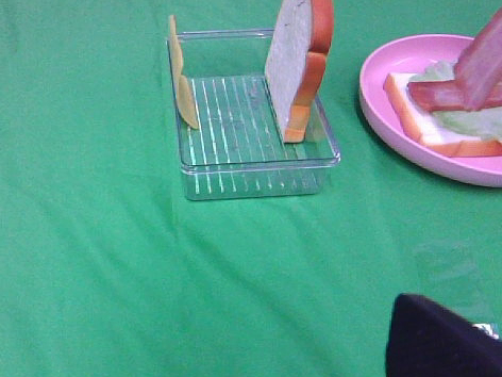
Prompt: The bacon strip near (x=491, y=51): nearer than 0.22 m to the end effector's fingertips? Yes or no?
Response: no

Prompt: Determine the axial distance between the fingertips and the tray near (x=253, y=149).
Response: 15 in

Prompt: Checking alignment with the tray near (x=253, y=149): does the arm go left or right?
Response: right

